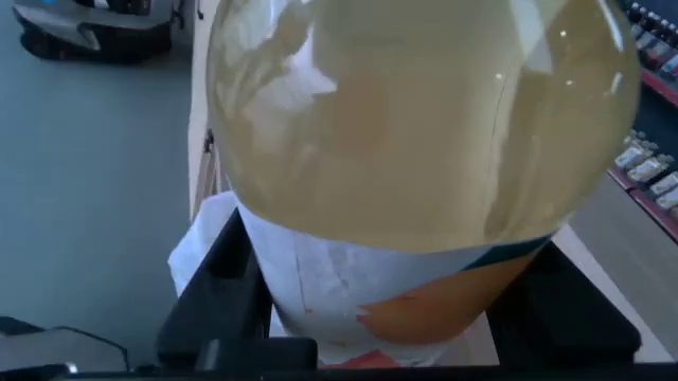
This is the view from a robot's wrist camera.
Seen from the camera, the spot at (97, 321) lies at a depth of 95 centimeters.
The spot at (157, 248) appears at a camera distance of 115 centimeters.
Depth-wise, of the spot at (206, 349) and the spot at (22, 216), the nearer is the spot at (206, 349).
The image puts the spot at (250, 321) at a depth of 7 centimeters.
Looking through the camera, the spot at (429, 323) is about 8 centimeters away.
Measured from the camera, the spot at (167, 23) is 173 centimeters away.
